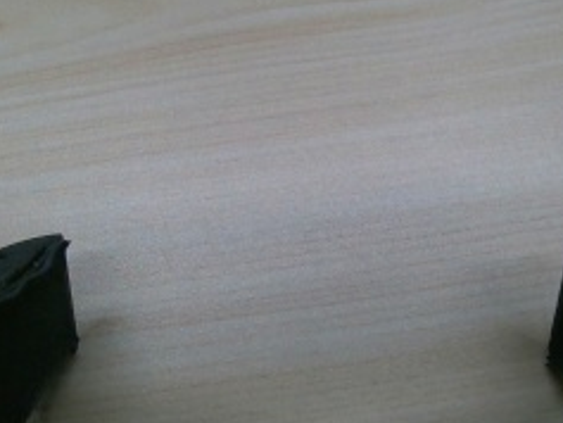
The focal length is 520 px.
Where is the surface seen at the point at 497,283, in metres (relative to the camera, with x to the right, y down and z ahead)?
(0.044, 0.015, 0.105)

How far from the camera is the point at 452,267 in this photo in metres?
0.107

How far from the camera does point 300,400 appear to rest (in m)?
0.093

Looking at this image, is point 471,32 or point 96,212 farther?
point 471,32

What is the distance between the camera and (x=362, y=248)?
0.355 ft

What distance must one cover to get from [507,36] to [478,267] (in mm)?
68

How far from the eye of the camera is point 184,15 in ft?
0.461

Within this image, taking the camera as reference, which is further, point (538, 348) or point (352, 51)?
point (352, 51)

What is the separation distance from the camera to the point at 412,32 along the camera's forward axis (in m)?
0.138

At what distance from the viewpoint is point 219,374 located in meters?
0.096

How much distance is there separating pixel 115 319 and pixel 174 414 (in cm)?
2.2

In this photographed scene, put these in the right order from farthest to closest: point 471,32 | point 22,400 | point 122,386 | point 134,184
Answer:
point 471,32 > point 134,184 > point 122,386 > point 22,400

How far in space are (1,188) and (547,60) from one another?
0.136 metres

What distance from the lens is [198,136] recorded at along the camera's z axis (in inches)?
4.78

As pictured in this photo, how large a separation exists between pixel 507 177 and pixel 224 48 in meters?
0.076

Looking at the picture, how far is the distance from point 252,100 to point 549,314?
8.0cm

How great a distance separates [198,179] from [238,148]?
1.2 centimetres

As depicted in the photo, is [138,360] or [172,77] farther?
[172,77]

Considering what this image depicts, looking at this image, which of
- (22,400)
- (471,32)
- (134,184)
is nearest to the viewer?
(22,400)

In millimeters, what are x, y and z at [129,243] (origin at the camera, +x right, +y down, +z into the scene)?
(-32, 7, 108)

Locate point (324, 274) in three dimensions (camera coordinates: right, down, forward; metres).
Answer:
(0.009, 0.013, 0.105)

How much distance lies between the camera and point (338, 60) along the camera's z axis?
0.437ft

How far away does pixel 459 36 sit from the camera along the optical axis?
0.138 meters
